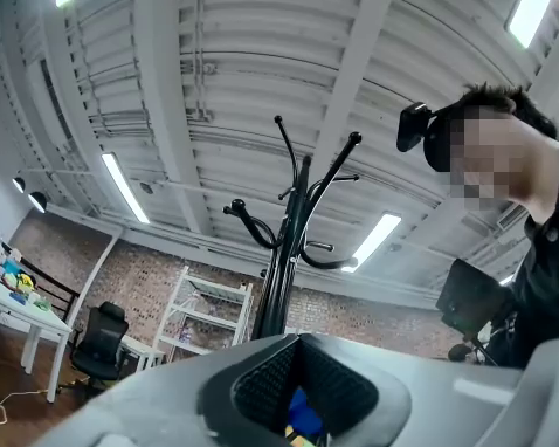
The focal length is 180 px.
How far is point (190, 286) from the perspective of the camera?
9.112 feet

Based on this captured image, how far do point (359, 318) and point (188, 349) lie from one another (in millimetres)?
2762

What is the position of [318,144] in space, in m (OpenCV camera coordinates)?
(0.347, -0.731, 1.546)

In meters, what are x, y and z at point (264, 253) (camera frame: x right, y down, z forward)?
(-0.239, 0.481, 2.821)

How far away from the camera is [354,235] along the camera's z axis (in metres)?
2.636

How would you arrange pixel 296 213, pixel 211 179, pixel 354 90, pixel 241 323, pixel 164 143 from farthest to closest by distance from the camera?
pixel 211 179, pixel 241 323, pixel 164 143, pixel 354 90, pixel 296 213

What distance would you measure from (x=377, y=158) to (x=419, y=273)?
2.764 m

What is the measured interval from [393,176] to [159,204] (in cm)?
364.1

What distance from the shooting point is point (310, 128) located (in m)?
1.661

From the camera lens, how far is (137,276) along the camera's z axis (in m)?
2.732

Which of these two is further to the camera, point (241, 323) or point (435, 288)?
point (435, 288)

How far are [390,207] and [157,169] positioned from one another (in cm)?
336.2

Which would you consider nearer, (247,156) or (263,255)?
(247,156)

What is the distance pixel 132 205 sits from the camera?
217.2 centimetres

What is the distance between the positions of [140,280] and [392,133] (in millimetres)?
4262

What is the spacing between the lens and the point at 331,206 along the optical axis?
2.327m

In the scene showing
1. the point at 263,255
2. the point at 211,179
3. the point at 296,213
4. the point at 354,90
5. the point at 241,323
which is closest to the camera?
the point at 296,213

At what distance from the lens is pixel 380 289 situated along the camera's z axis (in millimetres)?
2968

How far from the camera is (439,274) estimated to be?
9.007 feet

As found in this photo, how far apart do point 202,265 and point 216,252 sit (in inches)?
14.01

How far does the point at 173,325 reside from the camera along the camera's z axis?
232.1 centimetres

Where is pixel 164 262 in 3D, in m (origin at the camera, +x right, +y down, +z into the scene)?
(-2.186, 0.685, 2.994)

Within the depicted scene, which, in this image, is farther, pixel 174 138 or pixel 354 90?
pixel 174 138
